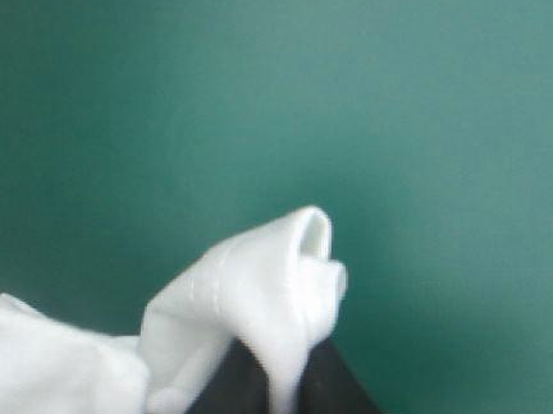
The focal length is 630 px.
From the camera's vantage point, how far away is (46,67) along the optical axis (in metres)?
0.170

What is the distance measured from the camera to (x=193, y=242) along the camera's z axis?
16.7 centimetres

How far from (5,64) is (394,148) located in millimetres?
106

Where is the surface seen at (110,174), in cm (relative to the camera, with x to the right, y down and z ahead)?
(-4.4, -0.9, 16.9)

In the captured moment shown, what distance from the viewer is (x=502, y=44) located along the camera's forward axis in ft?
0.519

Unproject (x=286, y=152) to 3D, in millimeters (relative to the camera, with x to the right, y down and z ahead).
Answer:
(2, -14, 164)

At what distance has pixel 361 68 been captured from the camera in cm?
16.2

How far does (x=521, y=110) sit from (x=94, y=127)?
0.110 metres

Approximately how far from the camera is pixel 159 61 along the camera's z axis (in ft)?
0.548

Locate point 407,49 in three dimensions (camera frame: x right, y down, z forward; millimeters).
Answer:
(33, -40, 160)

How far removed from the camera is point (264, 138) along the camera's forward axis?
0.539 feet

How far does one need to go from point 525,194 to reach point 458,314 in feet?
0.112

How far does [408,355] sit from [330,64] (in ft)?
0.252

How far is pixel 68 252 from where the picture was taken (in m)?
0.170

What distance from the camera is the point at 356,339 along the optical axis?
16.2cm

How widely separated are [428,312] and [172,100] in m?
0.086

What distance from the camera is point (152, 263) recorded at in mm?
168

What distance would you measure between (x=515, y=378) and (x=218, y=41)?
0.114 meters
